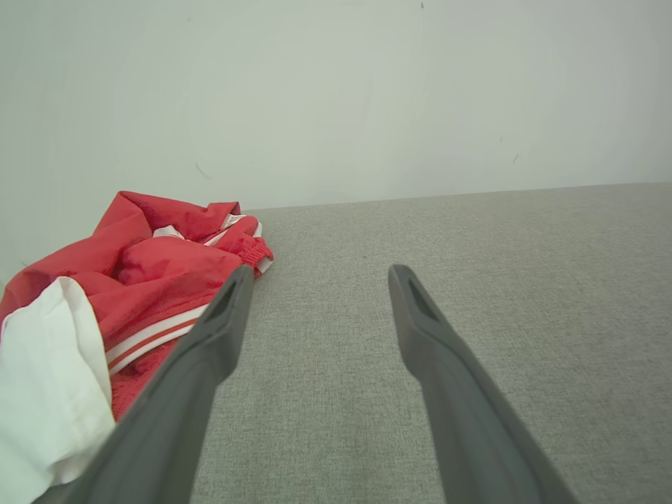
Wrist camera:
Which is nearer to us in this shot, the spot at pixel (71,343) or the garment at (162,273)?
=> spot at pixel (71,343)
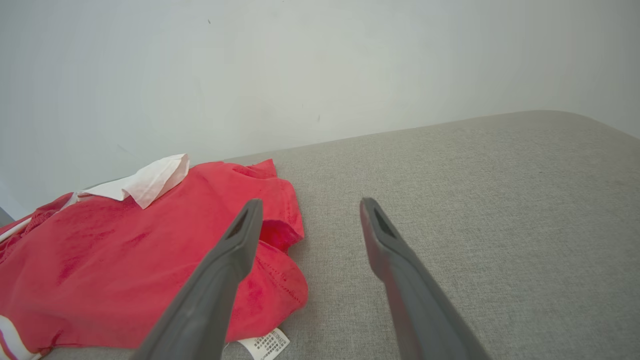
Which is nearer to us in this shot, the spot at pixel (370,104) or the garment at (125,255)?
=> garment at (125,255)
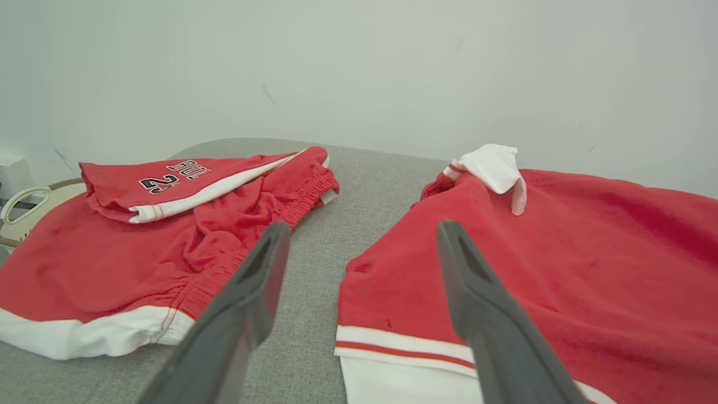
Which is nearer to us in this shot, the spot at pixel (46,334) or the garment at (594,267)?
=> spot at pixel (46,334)
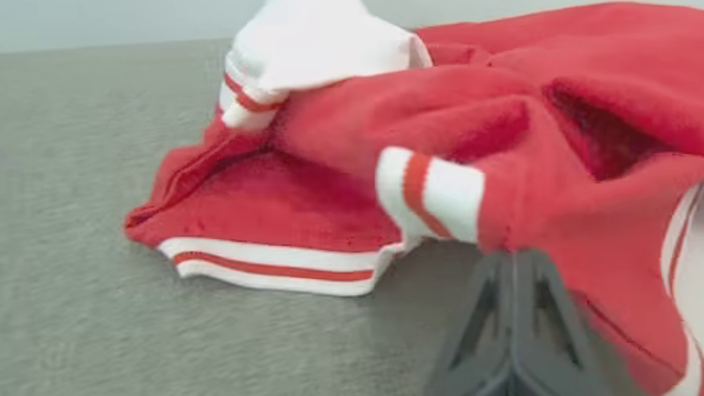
Which is nearer to us in this shot, the garment at (650,120) or the spot at pixel (16,130)?
=> garment at (650,120)
